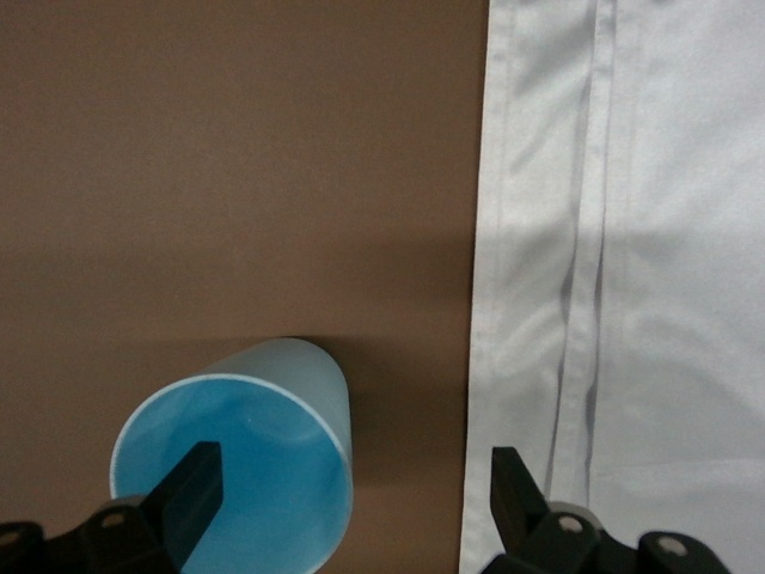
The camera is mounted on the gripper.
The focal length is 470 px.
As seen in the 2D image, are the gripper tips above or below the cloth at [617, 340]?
Below.
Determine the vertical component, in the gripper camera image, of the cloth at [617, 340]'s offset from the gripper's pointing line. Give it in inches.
1.4 inches up.
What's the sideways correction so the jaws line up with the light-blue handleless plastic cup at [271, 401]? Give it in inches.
1.8 inches left.
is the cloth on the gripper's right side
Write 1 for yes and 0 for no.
1
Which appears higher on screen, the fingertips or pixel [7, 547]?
The fingertips.
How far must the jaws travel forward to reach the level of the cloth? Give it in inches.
2.1 inches.
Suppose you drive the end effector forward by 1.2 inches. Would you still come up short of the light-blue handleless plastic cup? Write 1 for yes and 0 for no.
1
